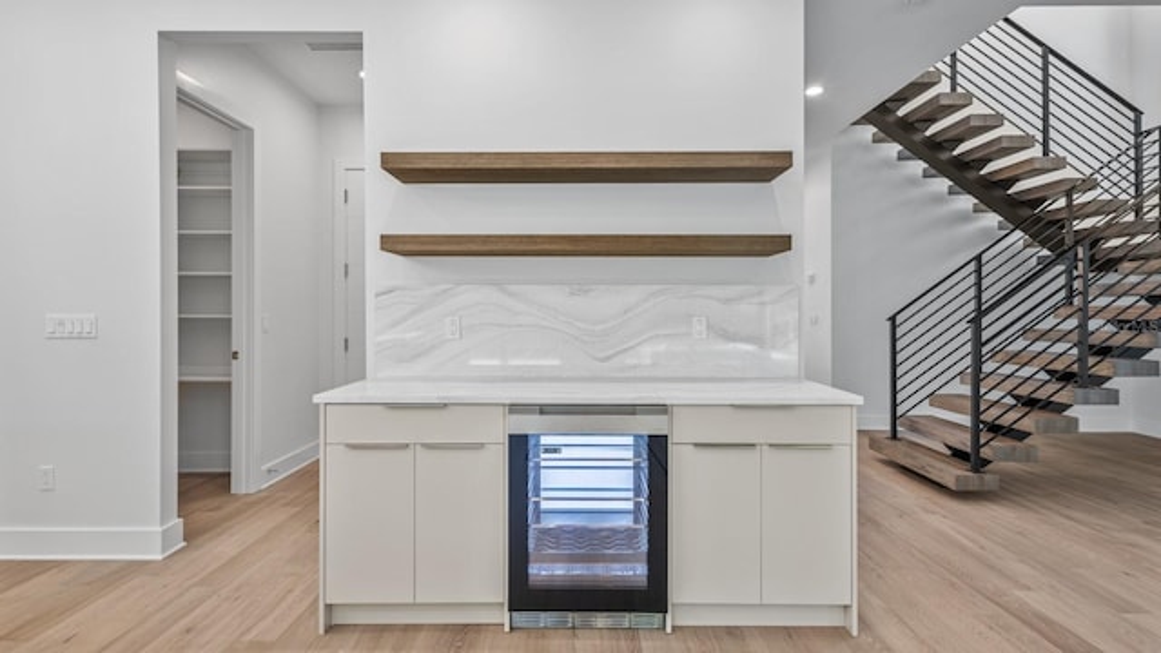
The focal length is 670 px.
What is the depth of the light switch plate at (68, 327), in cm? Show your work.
Endpoints: (45, 326), (97, 326)
Physical size ~ 24.9 cm
Size in the image = 97 - 45 = 52 px
Distance = focal length * physical size / size in the image = 670 * 24.9 / 52 = 320.8 cm
